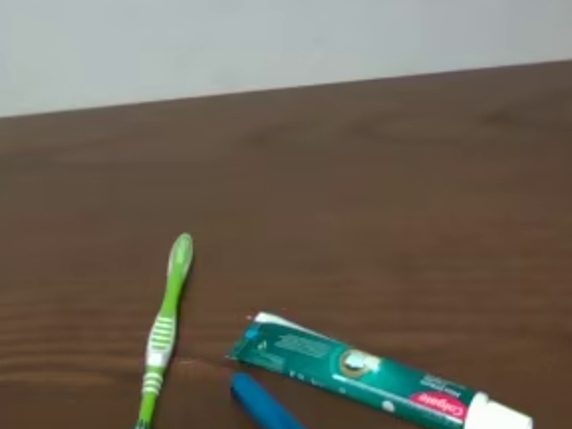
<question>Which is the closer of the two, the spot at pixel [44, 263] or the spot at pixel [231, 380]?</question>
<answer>spot at pixel [231, 380]</answer>
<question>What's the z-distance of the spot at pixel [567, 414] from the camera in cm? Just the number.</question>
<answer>28.5</answer>
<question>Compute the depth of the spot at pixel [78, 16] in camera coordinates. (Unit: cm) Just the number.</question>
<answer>56.1</answer>
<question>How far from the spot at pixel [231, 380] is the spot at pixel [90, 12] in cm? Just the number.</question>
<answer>38.2</answer>
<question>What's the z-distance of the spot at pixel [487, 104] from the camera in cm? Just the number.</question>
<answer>54.1</answer>
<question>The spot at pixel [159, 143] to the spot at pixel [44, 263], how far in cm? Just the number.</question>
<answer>16.0</answer>
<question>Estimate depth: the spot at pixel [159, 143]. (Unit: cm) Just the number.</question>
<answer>53.7</answer>
